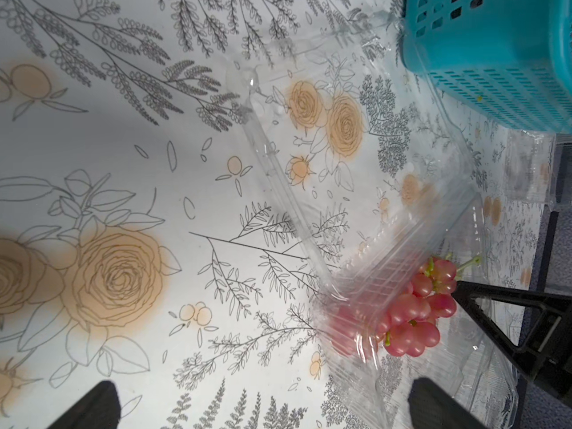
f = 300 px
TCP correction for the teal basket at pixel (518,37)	right: 151 mm and up: 99 mm
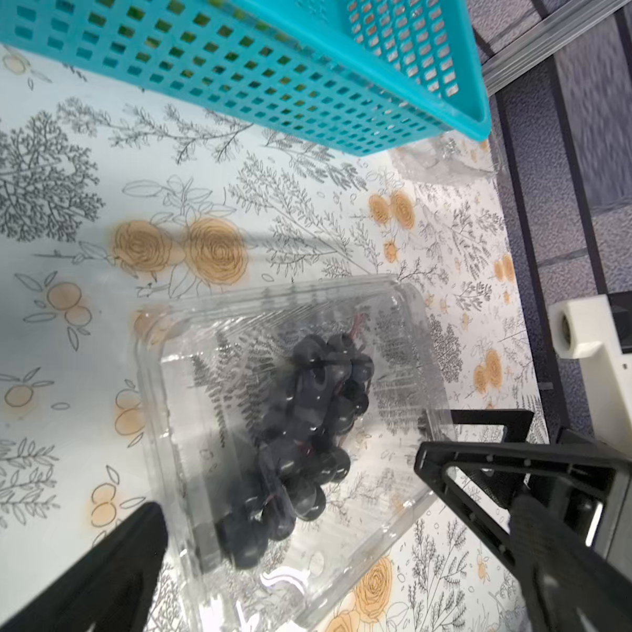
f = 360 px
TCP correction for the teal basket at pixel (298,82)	left: 19 mm and up: 106 mm
